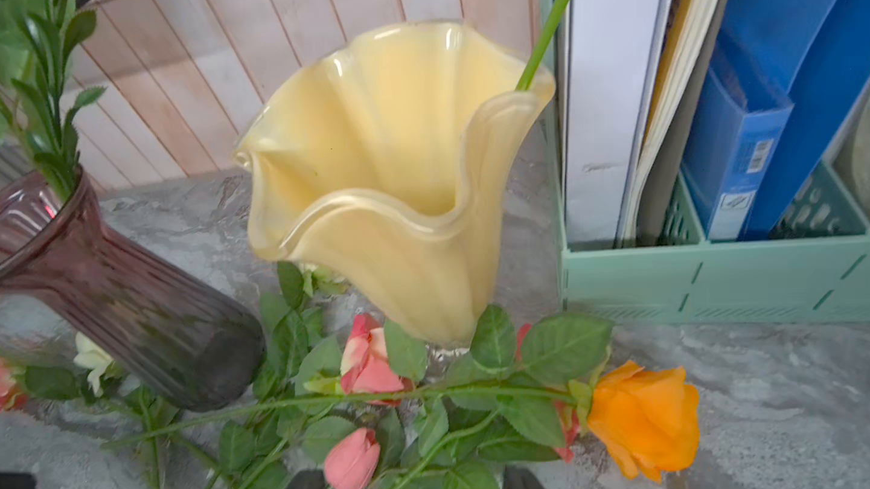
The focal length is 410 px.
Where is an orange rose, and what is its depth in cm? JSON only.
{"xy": [642, 416], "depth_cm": 23.7}
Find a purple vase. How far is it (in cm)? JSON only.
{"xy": [171, 328], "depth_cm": 32.0}
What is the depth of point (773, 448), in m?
0.263
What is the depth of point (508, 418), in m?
0.280
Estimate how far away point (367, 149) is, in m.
0.241
